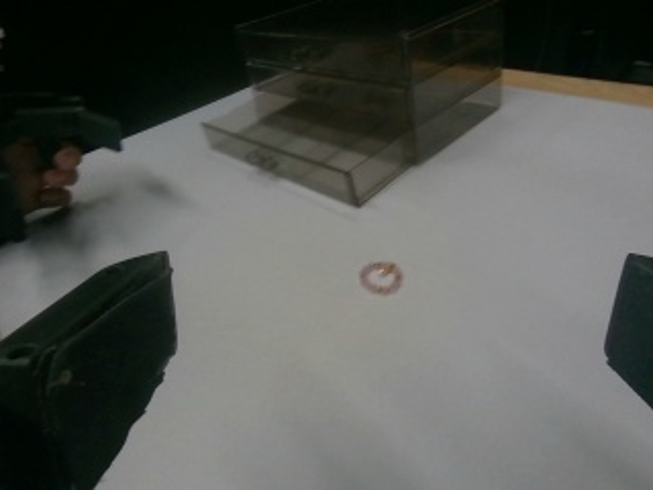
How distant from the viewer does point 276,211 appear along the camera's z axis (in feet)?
1.18

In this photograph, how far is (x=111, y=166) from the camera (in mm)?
502

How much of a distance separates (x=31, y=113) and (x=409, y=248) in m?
0.30

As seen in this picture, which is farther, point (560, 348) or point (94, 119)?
point (94, 119)

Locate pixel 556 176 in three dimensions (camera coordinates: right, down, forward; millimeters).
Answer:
(170, -51, 321)

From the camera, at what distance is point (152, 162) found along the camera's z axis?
1.609ft

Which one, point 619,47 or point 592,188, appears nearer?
point 592,188

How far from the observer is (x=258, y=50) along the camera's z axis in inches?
17.89

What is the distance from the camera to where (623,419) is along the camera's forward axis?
0.18 meters

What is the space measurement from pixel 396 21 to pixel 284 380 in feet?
0.97

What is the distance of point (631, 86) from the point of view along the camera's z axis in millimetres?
454

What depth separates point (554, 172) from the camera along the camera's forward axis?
0.33m

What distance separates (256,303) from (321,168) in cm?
12.2

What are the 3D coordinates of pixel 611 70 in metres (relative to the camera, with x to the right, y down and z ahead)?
(1.050, -0.643, 1.583)

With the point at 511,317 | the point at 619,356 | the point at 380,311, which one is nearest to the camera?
the point at 619,356

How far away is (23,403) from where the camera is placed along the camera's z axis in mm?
56

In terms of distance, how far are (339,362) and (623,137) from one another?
0.30 meters
